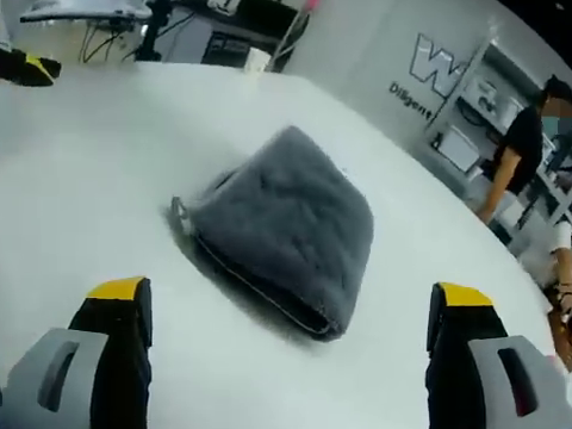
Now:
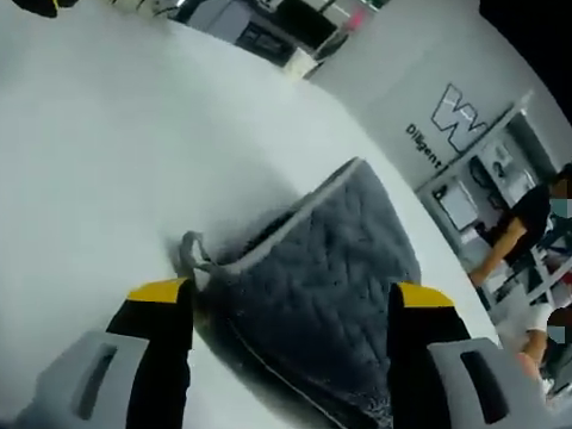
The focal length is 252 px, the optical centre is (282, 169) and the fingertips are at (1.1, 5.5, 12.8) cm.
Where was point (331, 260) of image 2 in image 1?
[269, 196]
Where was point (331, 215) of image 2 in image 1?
[265, 166]
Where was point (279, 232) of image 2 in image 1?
[227, 183]
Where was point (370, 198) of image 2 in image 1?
[298, 149]
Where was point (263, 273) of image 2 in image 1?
[219, 209]
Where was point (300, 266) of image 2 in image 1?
[244, 201]
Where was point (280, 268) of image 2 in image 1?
[230, 204]
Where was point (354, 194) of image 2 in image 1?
[283, 149]
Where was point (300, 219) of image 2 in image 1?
[241, 173]
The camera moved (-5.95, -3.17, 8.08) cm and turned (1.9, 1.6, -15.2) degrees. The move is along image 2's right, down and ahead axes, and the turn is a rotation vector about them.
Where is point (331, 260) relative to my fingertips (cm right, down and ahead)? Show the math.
Match in image 1: (269, 196)
Lens distortion: small
Without the rotation = (269, 196) rotated by (-1.9, -1.6, 15.2) degrees = (254, 199)
Parallax in x = 254 − 331 = -77 px
Pixels from centre = 254 − 282 = -28 px
Depth = (focal length × move right − pixels from centre × move ahead) / parallax = (252 × (-5.95) − (-28) × 8.08) / (-77) = (-1499.4 − (-226.24)) / (-77) = -1273.16 / (-77) = 16.5 cm
Right of the camera ≈ 3.4 cm
Down from the camera ≈ 6.3 cm
From the fingertips = (right, down, depth) − fingertips = (3.4, 6.3, 16.5) − (1.1, 5.5, 12.8) = (2.3, 0.8, 3.7) cm
If I closed now, would that point be between the fingertips? no
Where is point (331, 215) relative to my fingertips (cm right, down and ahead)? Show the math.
Match in image 1: (265, 166)
Lens distortion: small
Without the rotation = (265, 166) rotated by (-1.9, -1.6, 15.2) degrees = (258, 169)
Parallax in x = 258 − 331 = -73 px
Pixels from centre = 258 − 282 = -24 px
Depth = (focal length × move right − pixels from centre × move ahead) / parallax = (252 × (-5.95) − (-24) × 8.08) / (-73) = (-1499.4 − (-193.92)) / (-73) = -1305.48 / (-73) = 17.9 cm
Right of the camera = (x − centre x) × depth / focal length = (331 − 282) × 17.9 / 252 = 3.5 cm
Down from the camera = (y − centre y) × depth / focal length = (215 − 169) × 17.9 / 252 = 3.3 cm
From the fingertips = (right, down, depth) − fingertips = (3.5, 3.3, 17.9) − (1.1, 5.5, 12.8) = (2.4, -2.2, 5.1) cm
If I closed now, would that point be between the fingertips? no
